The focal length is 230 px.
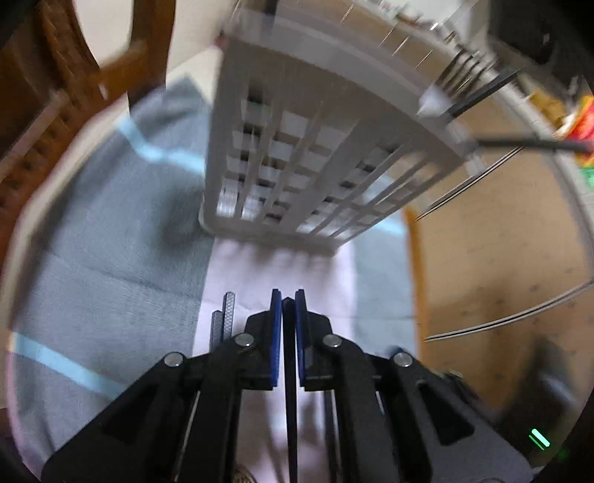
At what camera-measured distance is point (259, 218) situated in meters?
0.173

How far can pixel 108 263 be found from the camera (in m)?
0.131

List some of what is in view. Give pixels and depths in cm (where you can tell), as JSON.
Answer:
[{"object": "black chopstick", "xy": [290, 409]}, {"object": "white slotted caddy", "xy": [297, 167], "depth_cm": 12.5}]

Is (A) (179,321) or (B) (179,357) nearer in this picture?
(B) (179,357)

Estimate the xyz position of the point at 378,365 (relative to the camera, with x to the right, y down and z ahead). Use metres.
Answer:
(0.034, 0.047, 0.071)

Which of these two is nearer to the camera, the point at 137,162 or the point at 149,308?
the point at 149,308

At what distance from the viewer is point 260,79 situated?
0.247 feet

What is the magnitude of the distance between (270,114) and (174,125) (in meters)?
0.168

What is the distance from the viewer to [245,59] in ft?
0.220

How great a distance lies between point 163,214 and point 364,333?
0.655 ft

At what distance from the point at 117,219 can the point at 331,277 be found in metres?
0.189

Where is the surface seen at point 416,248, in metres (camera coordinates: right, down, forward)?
(0.175, 0.011, 0.273)

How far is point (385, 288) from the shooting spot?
0.213m

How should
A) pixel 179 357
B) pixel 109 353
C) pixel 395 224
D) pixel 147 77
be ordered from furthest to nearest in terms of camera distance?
pixel 395 224
pixel 147 77
pixel 109 353
pixel 179 357

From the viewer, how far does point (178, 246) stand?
160 millimetres

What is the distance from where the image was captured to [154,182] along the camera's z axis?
0.560 ft

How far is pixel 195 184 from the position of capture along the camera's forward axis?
0.186m

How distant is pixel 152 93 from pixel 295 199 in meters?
0.182
